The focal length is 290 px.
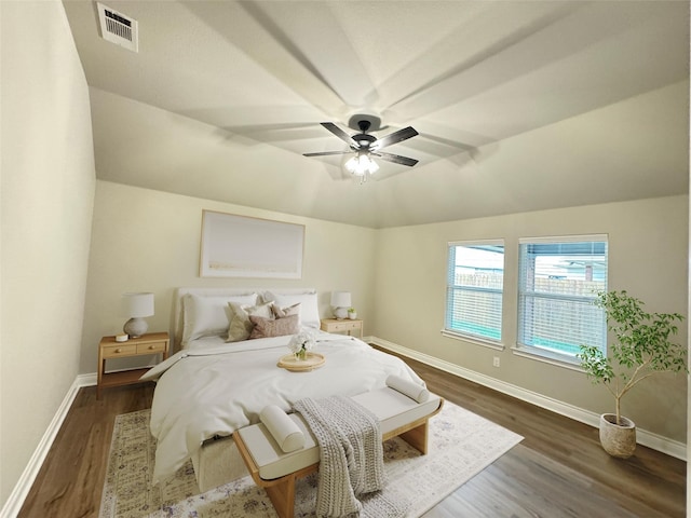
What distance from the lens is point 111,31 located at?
5.63 feet

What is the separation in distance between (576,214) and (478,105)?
1855 mm

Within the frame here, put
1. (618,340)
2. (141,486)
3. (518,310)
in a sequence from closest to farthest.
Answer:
(141,486)
(618,340)
(518,310)

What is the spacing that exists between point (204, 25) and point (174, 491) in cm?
279

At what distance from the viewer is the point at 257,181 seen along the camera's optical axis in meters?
3.77

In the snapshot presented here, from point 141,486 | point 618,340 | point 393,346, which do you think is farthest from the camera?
point 393,346

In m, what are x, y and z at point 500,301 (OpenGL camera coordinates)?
(2.05, -0.56, -3.83)

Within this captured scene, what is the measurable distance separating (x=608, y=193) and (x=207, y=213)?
4539mm

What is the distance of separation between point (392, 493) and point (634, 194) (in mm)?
3316

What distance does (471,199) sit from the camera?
12.3 ft

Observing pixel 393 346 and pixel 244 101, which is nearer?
pixel 244 101

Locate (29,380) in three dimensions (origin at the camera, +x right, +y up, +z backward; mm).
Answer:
(-1789, -688, -1640)

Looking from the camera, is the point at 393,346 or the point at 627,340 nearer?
the point at 627,340

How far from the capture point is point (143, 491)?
1.78m

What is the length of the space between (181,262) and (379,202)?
3.04 metres

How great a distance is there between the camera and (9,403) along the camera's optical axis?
54.9 inches

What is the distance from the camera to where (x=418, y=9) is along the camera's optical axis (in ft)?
4.74

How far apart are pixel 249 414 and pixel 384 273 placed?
3.87 meters

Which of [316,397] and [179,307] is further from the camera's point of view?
[179,307]

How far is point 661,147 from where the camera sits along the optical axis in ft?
7.51

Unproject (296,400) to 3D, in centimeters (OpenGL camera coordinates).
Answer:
(-35, -101, -206)

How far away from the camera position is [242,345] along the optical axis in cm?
292

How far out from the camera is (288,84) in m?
2.13
